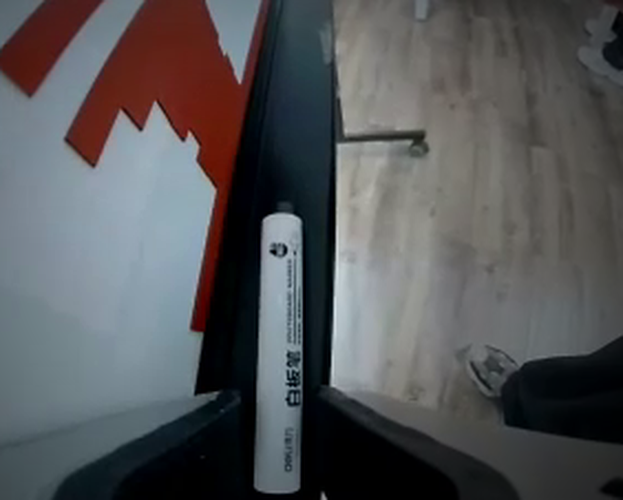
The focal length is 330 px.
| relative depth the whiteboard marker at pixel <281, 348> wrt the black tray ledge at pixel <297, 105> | -5.8 centimetres |
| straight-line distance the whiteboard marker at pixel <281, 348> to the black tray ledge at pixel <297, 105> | 12.3 centimetres |
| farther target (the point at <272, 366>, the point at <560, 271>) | the point at <560, 271> |
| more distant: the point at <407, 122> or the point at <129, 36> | the point at <407, 122> |
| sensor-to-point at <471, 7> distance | 134.7 centimetres |
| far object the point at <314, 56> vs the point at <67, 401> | the point at <314, 56> |
